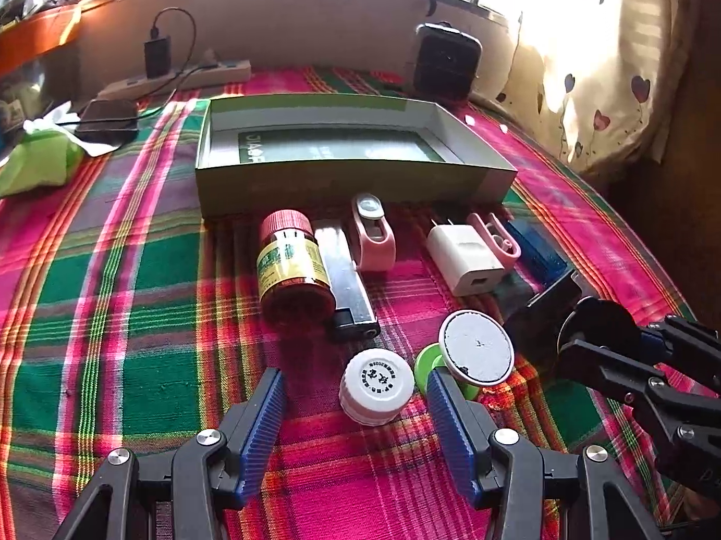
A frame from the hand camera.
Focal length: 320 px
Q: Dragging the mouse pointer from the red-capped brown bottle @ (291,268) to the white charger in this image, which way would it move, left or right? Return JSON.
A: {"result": "right"}
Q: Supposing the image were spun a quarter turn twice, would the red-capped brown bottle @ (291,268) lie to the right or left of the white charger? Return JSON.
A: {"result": "right"}
